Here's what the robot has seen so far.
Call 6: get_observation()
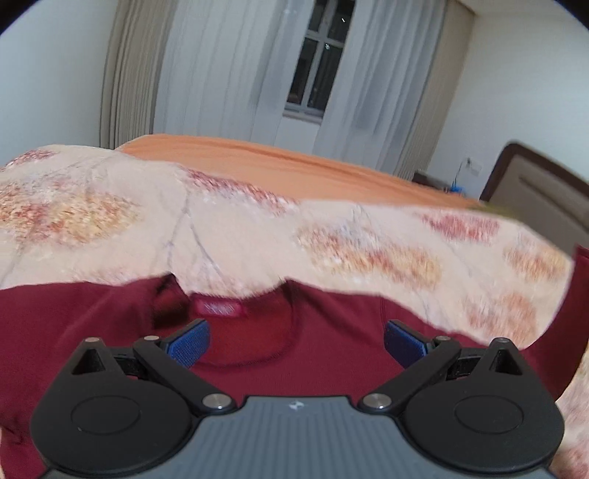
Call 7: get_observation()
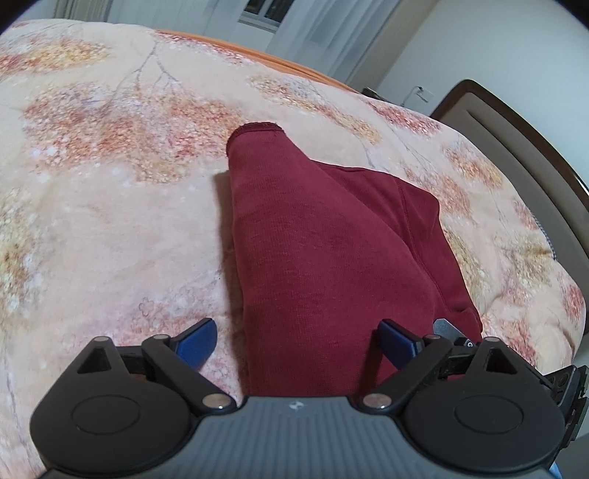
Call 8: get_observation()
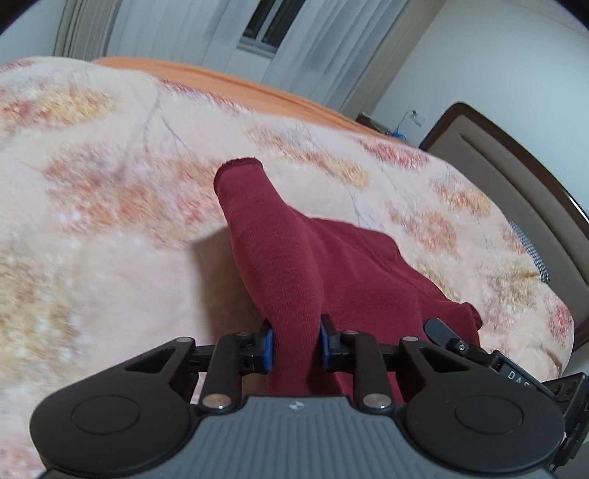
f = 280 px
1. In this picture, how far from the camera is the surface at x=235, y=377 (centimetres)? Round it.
7
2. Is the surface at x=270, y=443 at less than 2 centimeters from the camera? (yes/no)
no
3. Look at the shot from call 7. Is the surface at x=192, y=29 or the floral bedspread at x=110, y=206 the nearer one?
floral bedspread at x=110, y=206
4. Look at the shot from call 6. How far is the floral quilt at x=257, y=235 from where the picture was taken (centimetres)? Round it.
38
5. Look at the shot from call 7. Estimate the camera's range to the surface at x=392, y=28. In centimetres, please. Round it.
183
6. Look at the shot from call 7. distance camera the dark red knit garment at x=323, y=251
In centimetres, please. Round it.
16
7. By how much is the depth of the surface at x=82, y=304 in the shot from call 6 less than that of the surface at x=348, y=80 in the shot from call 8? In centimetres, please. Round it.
208
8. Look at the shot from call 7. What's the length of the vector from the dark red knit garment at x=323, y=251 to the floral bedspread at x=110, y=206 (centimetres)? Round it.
15
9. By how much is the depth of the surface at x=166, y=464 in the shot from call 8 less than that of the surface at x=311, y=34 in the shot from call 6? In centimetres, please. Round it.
226
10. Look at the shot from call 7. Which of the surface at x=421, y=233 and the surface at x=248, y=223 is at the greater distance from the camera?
surface at x=421, y=233
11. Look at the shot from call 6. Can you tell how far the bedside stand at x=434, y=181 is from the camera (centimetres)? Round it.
202
